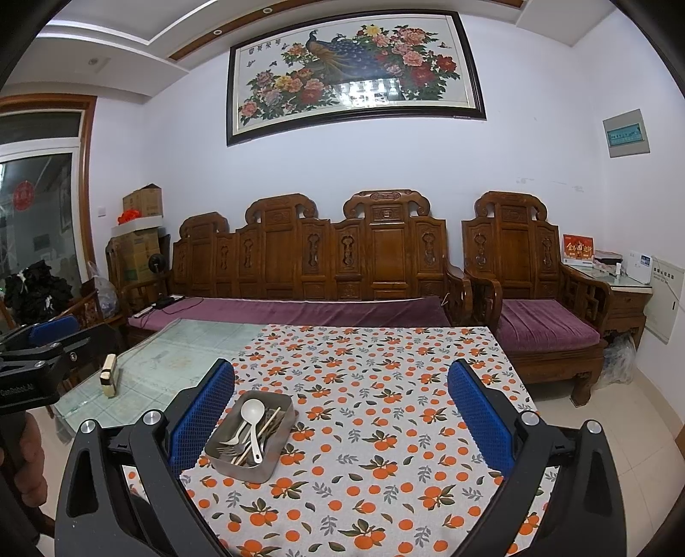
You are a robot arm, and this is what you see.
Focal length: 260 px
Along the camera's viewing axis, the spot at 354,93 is one hundred thirty-six centimetres out.
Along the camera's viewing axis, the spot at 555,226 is one hundred twenty-four centimetres out.
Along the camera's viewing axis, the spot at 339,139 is one hundred forty-nine centimetres out.
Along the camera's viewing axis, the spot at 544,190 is one hundred twenty-four centimetres out.
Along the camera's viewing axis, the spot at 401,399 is fifty-six centimetres out.
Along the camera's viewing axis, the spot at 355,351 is seventy-nine centimetres out.
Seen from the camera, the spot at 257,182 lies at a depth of one hundred sixty-eight centimetres.
